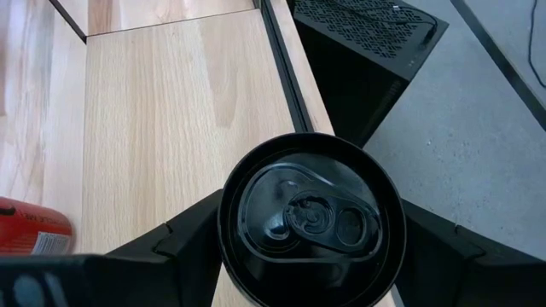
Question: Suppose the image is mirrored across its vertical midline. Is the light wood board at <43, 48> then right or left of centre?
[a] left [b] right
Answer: b

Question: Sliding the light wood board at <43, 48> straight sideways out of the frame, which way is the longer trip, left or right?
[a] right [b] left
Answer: a

